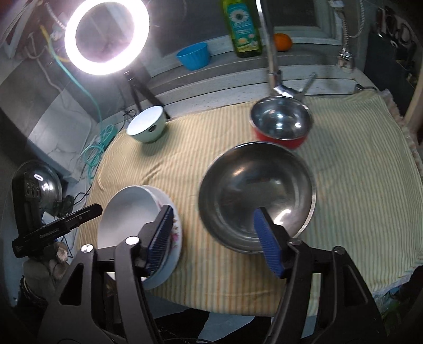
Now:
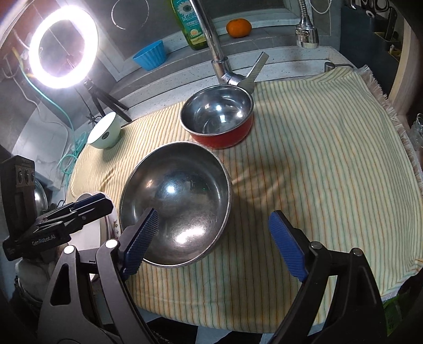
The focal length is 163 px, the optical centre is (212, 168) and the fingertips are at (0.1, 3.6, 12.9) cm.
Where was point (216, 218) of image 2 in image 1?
[293, 210]
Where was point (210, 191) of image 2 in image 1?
[286, 187]
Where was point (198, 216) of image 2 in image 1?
[275, 208]
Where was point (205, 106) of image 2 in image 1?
[269, 113]
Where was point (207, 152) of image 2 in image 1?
[287, 152]
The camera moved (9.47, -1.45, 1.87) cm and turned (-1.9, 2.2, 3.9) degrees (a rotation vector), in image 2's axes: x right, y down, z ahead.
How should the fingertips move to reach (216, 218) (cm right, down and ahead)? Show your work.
Match in image 1: (293, 210)
Lens distortion: too large to triangulate
Depth by eye ≈ 17.1 cm
Right of the camera ≈ 0.4 cm
Down from the camera ≈ 5.5 cm
Offset = (right, down, depth) - fingertips = (0.4, 5.5, 17.1) - (0.1, 3.6, 12.9) = (0.3, 1.9, 4.2) cm
Would the fingertips close on that exact spot? no
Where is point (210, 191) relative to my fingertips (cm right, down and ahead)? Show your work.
Match in image 1: (286, 187)
Lens distortion: too large to triangulate
Depth by eye ≈ 18.6 cm
Right of the camera = (x - centre x) × depth / focal length = (210 - 212) × 18.6 / 163 = -0.2 cm
Down from the camera = (y - centre y) × depth / focal length = (191 - 168) × 18.6 / 163 = 2.6 cm
Offset = (right, down, depth) - fingertips = (-0.2, 2.6, 18.6) - (0.1, 3.6, 12.9) = (-0.3, -1.0, 5.7) cm
Would the fingertips close on that exact spot? no
